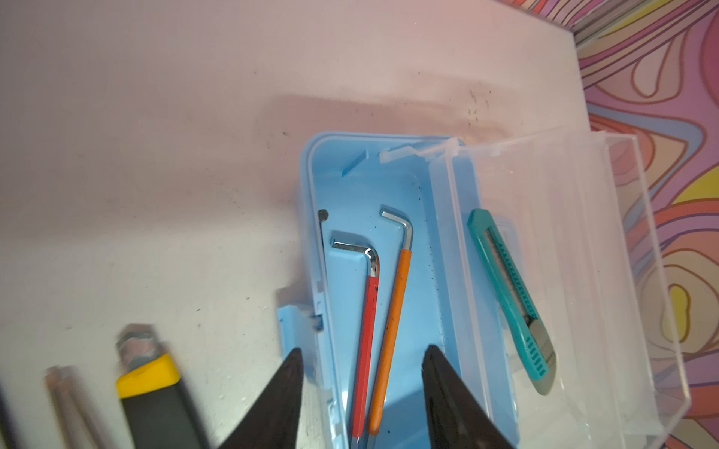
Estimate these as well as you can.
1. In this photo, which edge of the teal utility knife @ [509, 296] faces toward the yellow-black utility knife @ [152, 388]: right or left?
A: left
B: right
A: left
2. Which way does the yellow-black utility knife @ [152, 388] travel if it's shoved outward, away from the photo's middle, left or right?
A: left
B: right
A: left
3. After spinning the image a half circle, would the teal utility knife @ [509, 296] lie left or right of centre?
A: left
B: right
A: left
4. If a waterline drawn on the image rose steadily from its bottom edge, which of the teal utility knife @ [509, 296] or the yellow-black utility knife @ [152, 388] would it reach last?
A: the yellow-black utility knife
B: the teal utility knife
B: the teal utility knife
